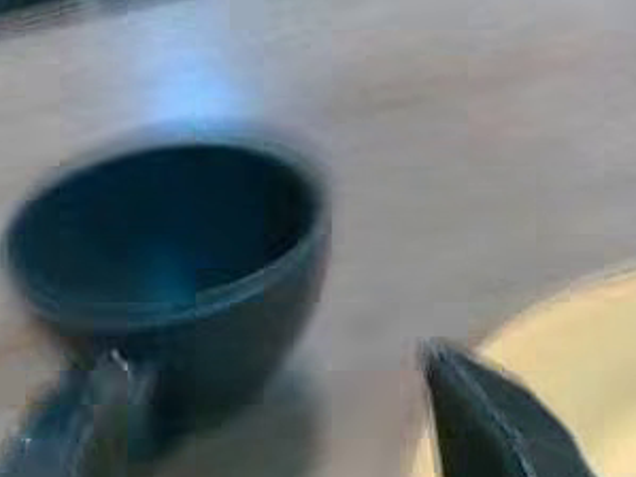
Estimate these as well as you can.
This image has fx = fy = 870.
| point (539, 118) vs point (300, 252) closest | point (300, 252) |
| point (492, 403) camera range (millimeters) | 91 |
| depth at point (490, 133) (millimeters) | 379 |
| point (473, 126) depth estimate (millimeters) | 384 |
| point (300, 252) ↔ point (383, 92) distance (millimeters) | 218 |
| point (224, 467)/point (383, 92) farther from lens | point (383, 92) |
